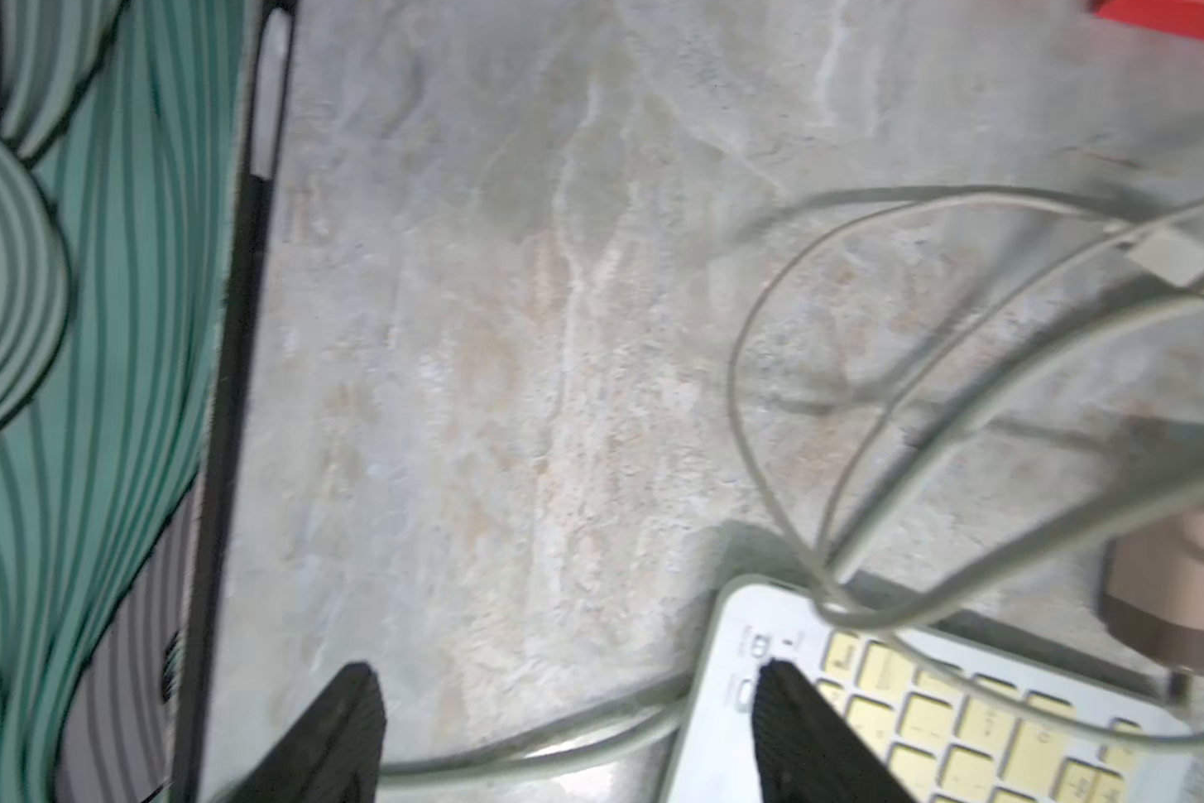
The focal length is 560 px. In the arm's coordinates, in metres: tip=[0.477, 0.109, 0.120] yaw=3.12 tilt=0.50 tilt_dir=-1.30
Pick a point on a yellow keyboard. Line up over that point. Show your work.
Yellow keyboard: at (964, 736)
Spot straight below the gripper: (612, 518)
Gap right in the image ~ 0.121 m
Gap up in the image ~ -0.067 m
Image right, in the arm's axes = (cos(yaw), sin(yaw)) = (cos(3.12), sin(3.12)) = (-1.000, 0.022)
Image up, in the arm's axes = (-sin(yaw), cos(yaw)) = (-0.022, -1.000)
Move = gap right * image right + gap up * image up = 0.121 * (-1.000, 0.022) + (-0.067) * (-0.022, -1.000) = (-0.120, 0.070) m
Goal = tip + move = (0.477, 0.109) + (-0.120, 0.070) = (0.357, 0.179) m
Distance to move = sqrt((-0.120)**2 + 0.070**2) = 0.139 m
Lined up before moving (within 0.02 m)? 0.139 >= 0.02, so no
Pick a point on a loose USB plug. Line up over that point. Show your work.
Loose USB plug: at (1187, 268)
Spot straight below the gripper: (612, 518)
Gap right in the image ~ 0.186 m
Gap up in the image ~ 0.081 m
Image right, in the arm's axes = (cos(yaw), sin(yaw)) = (cos(3.12), sin(3.12)) = (-1.000, 0.022)
Image up, in the arm's axes = (-sin(yaw), cos(yaw)) = (-0.022, -1.000)
Move = gap right * image right + gap up * image up = 0.186 * (-1.000, 0.022) + 0.081 * (-0.022, -1.000) = (-0.188, -0.077) m
Goal = tip + move = (0.477, 0.109) + (-0.188, -0.077) = (0.289, 0.032) m
Distance to move = sqrt((-0.188)**2 + (-0.077)**2) = 0.203 m
Lined up before moving (within 0.02 m)? 0.203 >= 0.02, so no
